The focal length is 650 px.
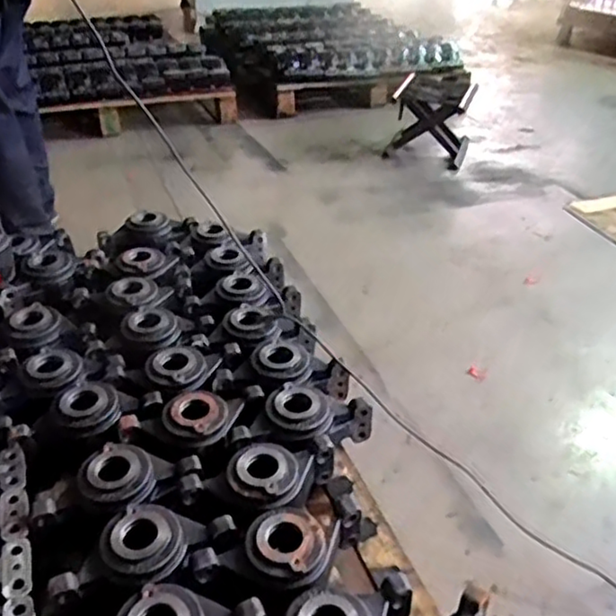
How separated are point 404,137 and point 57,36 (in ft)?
4.61

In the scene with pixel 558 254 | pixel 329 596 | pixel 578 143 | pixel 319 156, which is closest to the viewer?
pixel 329 596

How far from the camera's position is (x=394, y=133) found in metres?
2.28

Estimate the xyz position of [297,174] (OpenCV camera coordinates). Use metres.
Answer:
(-0.033, -0.427, 2.081)

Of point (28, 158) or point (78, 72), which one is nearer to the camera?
point (28, 158)

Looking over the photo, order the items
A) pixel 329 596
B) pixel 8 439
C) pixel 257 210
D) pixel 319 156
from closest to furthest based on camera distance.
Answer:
pixel 329 596
pixel 8 439
pixel 257 210
pixel 319 156

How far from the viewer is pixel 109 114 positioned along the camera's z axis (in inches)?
87.60

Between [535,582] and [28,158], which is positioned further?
[28,158]

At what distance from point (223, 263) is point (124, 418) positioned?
0.43 m

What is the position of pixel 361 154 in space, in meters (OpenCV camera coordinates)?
(0.179, -0.513, 2.177)

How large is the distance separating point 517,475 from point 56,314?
34.69 inches

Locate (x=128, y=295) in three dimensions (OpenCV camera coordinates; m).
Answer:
(-0.338, -0.023, 1.226)

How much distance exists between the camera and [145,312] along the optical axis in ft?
3.88

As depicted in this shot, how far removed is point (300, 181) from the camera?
204.5cm

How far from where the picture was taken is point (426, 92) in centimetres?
210.3

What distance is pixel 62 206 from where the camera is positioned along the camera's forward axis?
1820mm

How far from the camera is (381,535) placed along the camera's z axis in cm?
93.8

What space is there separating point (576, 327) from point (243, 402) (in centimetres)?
84.7

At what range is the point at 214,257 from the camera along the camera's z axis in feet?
4.40

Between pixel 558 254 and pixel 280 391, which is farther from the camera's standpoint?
pixel 558 254

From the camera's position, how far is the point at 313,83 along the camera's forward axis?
2363mm

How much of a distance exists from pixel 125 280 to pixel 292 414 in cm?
46.3

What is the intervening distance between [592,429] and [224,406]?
730mm
